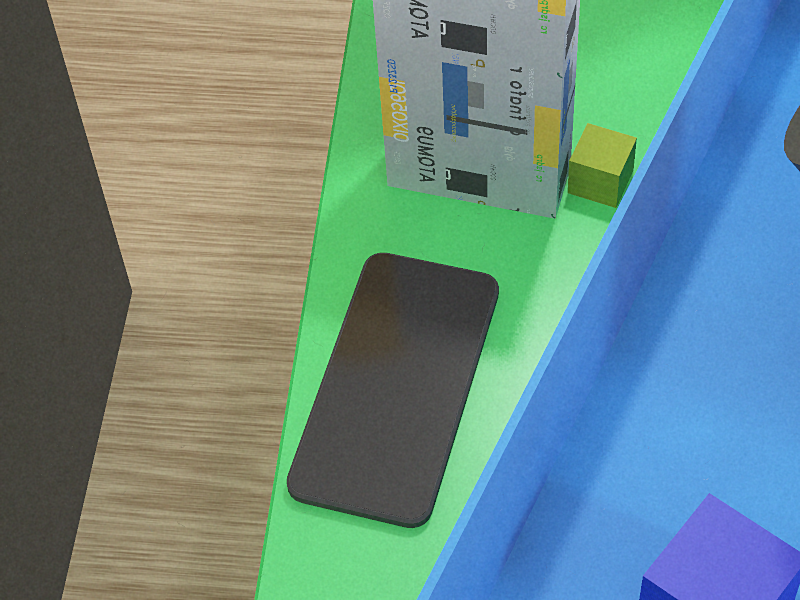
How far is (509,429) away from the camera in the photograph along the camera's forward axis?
0.785 meters

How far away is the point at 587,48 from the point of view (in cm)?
107.0

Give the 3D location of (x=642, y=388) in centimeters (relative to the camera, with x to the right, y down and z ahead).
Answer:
(12.7, 4.6, 93.0)

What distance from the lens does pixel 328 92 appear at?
217.2 centimetres

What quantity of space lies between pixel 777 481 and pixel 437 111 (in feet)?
0.860

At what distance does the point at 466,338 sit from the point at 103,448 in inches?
40.43

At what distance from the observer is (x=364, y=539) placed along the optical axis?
0.891 metres

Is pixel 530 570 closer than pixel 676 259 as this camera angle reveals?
Yes

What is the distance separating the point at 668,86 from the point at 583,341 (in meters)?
0.247

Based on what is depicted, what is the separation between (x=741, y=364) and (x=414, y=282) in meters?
0.180

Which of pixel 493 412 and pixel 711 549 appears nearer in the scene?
pixel 711 549

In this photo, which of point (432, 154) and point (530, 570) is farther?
point (432, 154)

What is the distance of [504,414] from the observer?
928 millimetres

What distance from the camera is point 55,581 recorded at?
1.777m

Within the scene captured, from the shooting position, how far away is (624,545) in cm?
87.9

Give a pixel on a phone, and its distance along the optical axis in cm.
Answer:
[394, 390], 93.0 cm

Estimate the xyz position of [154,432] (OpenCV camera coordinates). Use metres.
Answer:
(-0.264, 0.142, 1.910)

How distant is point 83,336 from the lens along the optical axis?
1.824 m
